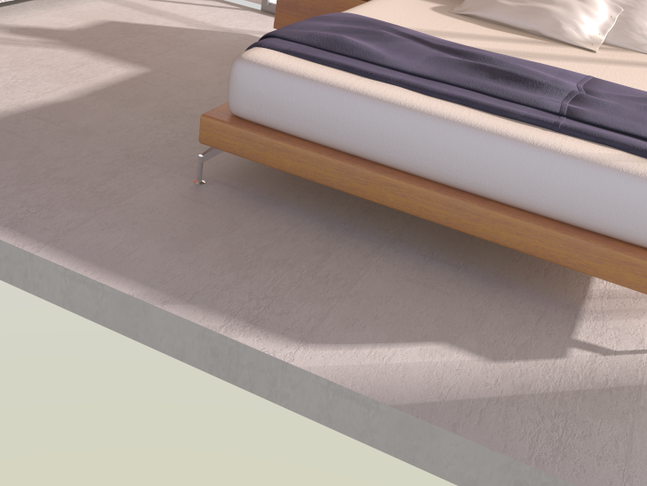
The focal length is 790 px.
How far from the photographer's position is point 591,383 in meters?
2.54

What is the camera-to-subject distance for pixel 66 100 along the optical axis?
392cm

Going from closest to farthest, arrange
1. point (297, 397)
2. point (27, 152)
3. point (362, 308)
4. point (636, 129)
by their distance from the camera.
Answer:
point (297, 397) → point (362, 308) → point (636, 129) → point (27, 152)

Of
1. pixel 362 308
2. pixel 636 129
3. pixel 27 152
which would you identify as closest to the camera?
pixel 362 308

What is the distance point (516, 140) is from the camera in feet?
9.08

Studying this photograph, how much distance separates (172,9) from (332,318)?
3.84m

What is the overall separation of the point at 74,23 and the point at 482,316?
3.58 meters

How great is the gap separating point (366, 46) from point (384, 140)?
1.87 feet

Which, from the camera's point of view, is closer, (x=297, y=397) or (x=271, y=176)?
(x=297, y=397)

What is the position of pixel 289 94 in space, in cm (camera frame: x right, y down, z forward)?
(-13, -57, 304)

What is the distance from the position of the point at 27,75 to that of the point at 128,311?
6.95 feet

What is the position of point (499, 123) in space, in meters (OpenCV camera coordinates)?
(0.63, -0.43, 2.85)

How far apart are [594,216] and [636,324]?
469 millimetres

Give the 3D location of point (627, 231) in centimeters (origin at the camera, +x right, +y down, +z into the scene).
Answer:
(103, -4, 271)

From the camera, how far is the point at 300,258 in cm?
293

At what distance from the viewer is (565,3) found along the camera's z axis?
418 centimetres

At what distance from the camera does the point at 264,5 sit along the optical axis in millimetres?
6014

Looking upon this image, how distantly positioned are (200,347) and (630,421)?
1.34m

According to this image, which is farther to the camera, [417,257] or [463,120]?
[417,257]

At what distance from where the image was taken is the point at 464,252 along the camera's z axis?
10.4 feet

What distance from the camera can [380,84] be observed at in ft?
9.98

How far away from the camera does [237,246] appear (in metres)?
2.94

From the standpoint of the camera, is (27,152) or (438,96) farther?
(27,152)
